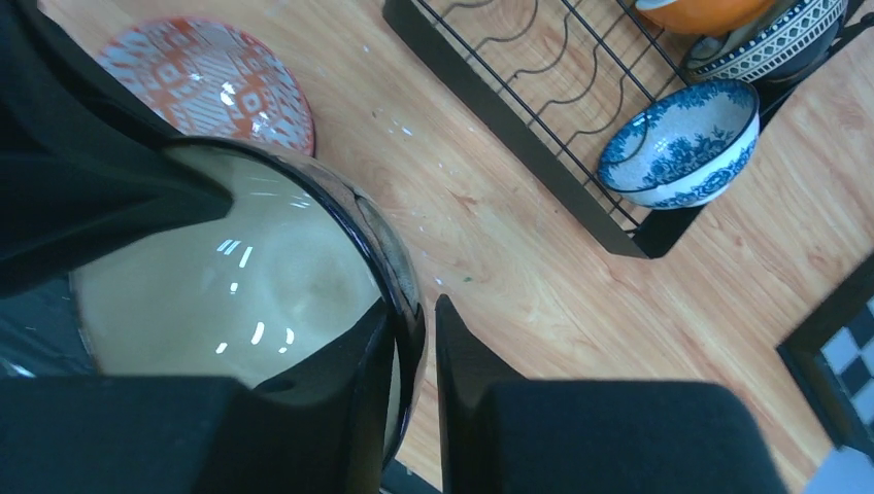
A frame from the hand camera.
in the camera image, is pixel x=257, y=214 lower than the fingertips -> No.
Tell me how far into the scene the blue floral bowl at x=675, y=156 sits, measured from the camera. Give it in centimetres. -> 38.0 centimetres.
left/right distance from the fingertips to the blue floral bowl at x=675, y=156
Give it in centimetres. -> 21.4 centimetres right.
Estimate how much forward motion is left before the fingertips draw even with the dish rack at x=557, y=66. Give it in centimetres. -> 28.6 centimetres.
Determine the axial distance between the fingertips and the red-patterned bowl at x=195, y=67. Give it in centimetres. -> 17.0 centimetres.
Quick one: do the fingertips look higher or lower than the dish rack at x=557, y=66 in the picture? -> Lower.
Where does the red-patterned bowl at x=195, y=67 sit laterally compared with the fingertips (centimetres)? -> 13.7 centimetres left.
